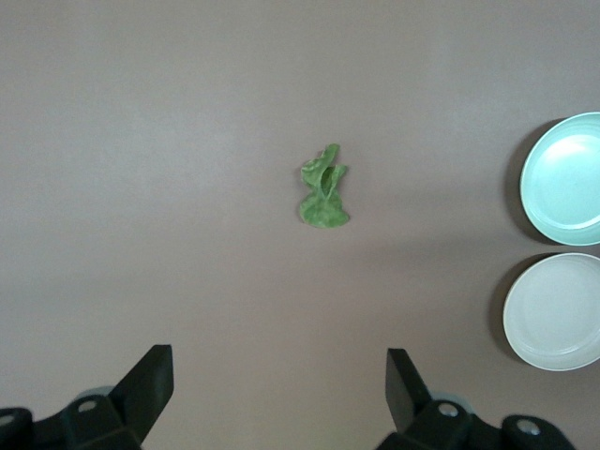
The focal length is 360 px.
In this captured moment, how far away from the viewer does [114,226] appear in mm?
575

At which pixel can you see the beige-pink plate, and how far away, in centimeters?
(558, 312), 58.7 centimeters

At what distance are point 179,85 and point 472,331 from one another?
1.999 feet

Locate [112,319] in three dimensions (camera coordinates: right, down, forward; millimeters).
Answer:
(-317, 150, 600)

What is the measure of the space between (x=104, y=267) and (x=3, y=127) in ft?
0.850

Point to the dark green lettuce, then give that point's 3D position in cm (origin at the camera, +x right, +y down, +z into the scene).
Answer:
[325,190], at (3.4, -5.7, 53.9)

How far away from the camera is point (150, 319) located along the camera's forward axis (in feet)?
1.969

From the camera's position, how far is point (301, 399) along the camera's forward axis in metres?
0.623

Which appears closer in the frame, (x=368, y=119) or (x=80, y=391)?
(x=368, y=119)

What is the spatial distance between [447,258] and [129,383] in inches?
21.56

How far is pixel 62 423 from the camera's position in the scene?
0.099 meters

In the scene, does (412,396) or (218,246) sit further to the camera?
(218,246)

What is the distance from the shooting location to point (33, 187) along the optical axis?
56.5 centimetres

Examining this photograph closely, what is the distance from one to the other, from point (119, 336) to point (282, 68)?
50.5 cm

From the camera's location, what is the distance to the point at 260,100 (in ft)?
1.788

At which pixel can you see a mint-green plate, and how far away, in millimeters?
(567, 179), 553 millimeters

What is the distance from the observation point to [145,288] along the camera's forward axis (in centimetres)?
59.1

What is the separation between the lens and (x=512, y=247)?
57.9 cm

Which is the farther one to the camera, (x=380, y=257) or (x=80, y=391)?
(x=80, y=391)

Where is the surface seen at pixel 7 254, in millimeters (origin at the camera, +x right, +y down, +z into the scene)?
(-477, 41, 582)
